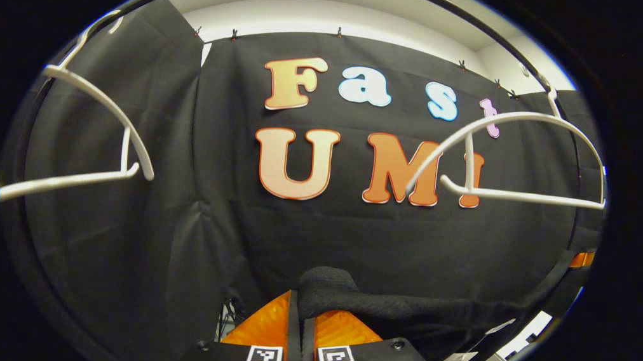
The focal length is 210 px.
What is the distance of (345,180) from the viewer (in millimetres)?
761

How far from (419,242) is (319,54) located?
3.523ft

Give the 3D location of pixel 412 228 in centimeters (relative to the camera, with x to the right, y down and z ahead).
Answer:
(39.5, 22.1, 78.7)

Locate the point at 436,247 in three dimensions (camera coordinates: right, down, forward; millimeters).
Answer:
(542, 332, 790)

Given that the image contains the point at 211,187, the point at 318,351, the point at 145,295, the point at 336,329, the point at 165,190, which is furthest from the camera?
the point at 211,187

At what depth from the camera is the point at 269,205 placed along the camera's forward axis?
0.75 m

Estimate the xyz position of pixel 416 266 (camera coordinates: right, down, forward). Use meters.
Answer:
(0.458, 0.439, 0.800)

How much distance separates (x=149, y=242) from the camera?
0.41 m

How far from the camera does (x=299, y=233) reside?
769 millimetres

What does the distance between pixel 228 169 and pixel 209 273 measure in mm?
492

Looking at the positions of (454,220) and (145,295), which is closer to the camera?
(145,295)

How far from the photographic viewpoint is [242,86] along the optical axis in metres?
0.74

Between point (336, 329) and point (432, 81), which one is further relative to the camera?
point (432, 81)

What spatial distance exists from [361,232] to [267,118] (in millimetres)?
634

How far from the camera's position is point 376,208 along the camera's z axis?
779mm

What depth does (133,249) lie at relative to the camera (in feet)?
1.11

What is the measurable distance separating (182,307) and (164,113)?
0.79 meters

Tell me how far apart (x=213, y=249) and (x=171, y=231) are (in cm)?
21.4

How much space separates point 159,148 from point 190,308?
657 mm

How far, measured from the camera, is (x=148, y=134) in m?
0.44

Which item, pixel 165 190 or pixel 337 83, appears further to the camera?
pixel 337 83

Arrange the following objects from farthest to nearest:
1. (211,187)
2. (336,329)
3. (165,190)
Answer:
(211,187) > (165,190) > (336,329)

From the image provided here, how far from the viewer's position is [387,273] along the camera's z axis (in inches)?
31.73
